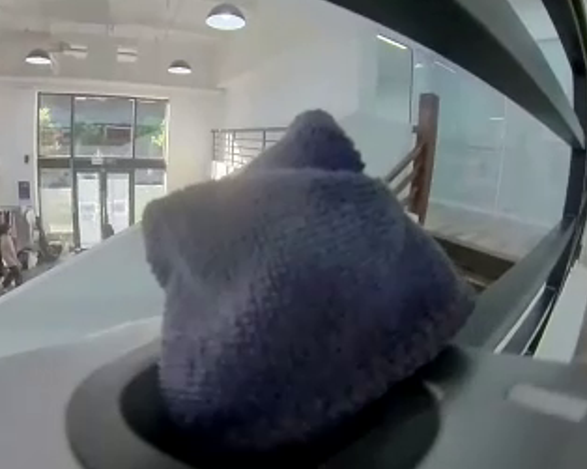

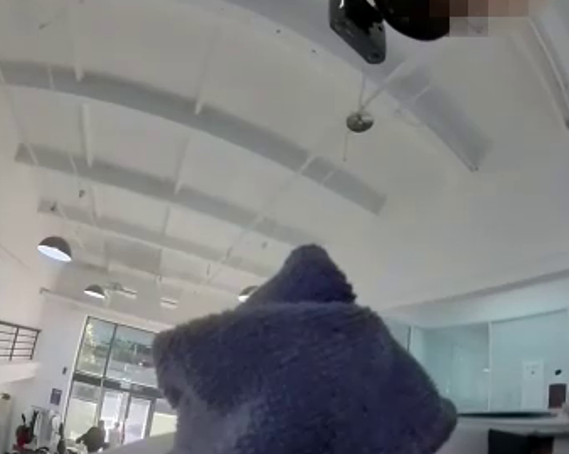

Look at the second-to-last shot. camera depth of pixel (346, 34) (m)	2.32
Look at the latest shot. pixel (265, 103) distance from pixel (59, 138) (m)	2.26
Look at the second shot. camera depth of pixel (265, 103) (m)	2.09
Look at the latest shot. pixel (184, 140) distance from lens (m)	2.44
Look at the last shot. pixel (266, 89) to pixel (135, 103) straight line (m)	1.08
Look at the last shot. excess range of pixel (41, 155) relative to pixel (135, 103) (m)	0.39
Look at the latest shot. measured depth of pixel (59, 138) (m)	2.28
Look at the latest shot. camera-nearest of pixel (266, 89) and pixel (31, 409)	pixel (266, 89)
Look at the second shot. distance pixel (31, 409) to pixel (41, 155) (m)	4.73
